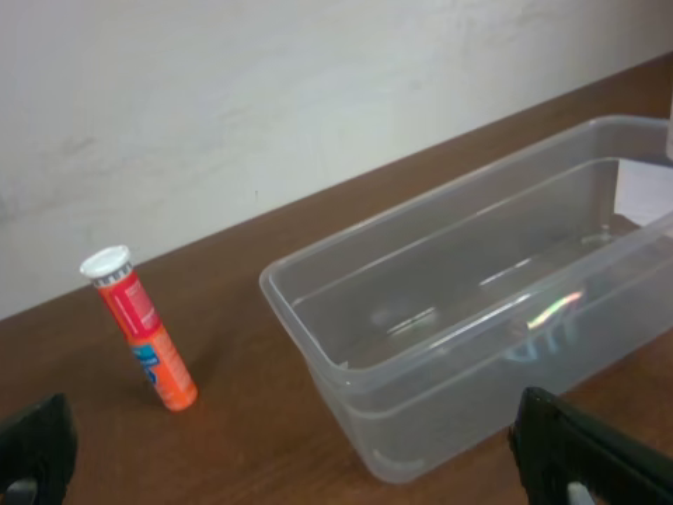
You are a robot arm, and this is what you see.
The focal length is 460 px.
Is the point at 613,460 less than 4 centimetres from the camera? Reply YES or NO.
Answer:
NO
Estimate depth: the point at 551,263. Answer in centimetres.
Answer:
40.1 centimetres
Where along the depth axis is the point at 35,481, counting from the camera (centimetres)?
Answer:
7.7 centimetres
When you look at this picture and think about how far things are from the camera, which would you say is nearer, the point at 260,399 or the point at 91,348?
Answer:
the point at 260,399
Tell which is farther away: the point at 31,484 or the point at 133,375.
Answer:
the point at 133,375
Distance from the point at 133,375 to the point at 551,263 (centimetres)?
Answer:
37.7 centimetres
